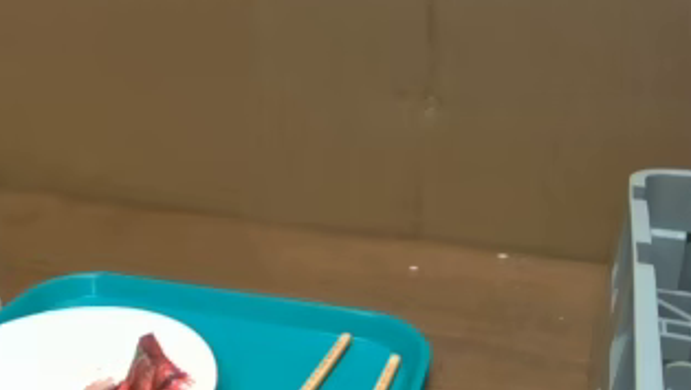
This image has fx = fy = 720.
(1) between the spot at pixel (x=639, y=369) and the spot at pixel (x=229, y=164) which is further from camera
Solution: I'd go with the spot at pixel (x=229, y=164).
(2) between the spot at pixel (x=29, y=294) and the spot at pixel (x=289, y=219) which is further from camera
Solution: I'd go with the spot at pixel (x=289, y=219).
(3) between the spot at pixel (x=130, y=358) and the brown cardboard wall near (x=313, y=18) which is further from camera
Solution: I'd go with the brown cardboard wall near (x=313, y=18).
(4) between the spot at pixel (x=337, y=386) and the spot at pixel (x=190, y=51) which is further from camera
Solution: I'd go with the spot at pixel (x=190, y=51).
